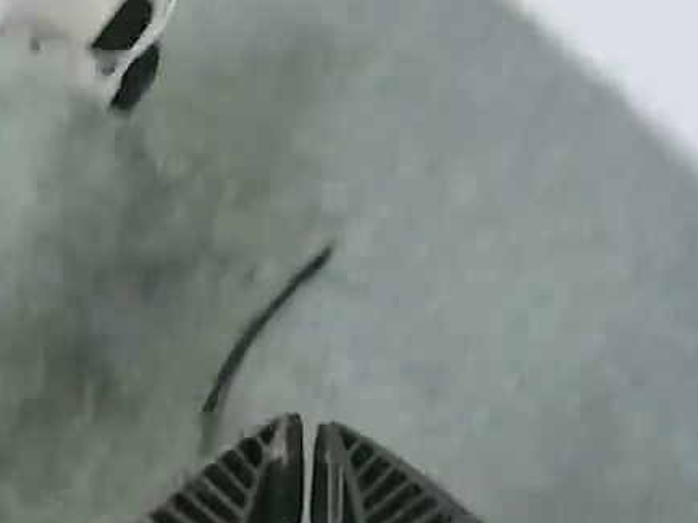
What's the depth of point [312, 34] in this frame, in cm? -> ~39.2 centimeters
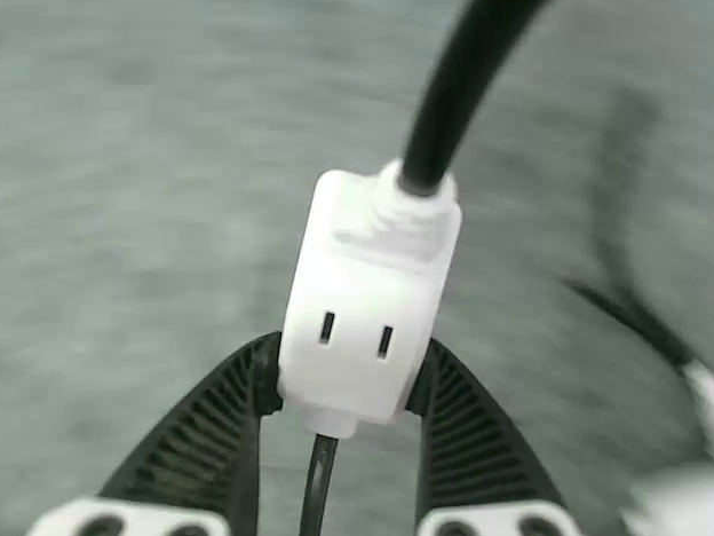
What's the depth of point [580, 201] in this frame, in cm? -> ~21.5 centimeters
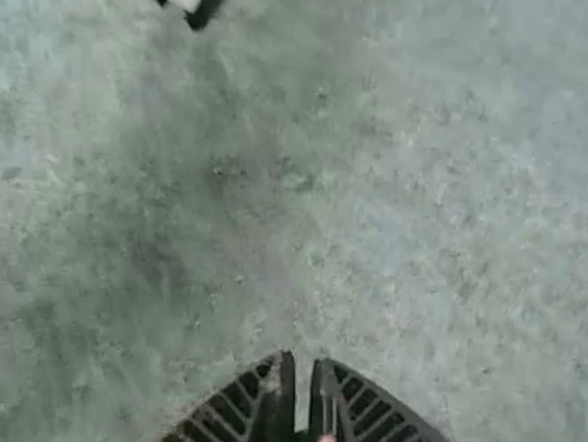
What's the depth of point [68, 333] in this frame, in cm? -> ~27.0 centimeters
